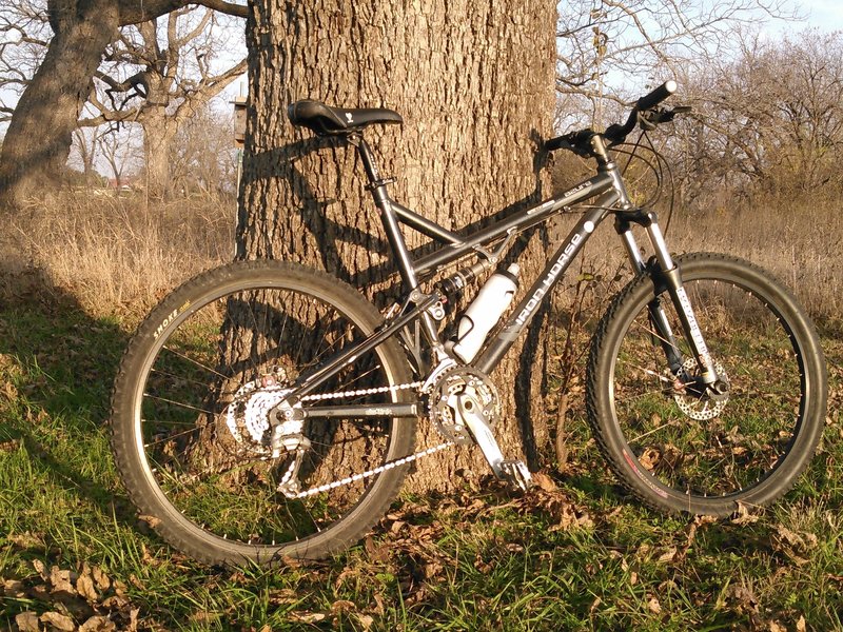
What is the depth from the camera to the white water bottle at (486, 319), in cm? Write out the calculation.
Opposite edges: (517, 264), (455, 356)
Physical size across the view ≈ 42.1 cm
Apparent size = √((517 - 455)² + (356 - 264)²) = 111 px
Focal length ≈ 710 px
Distance = focal length · physical size / apparent size = 710 · 42.1 / 111 = 269.3 cm
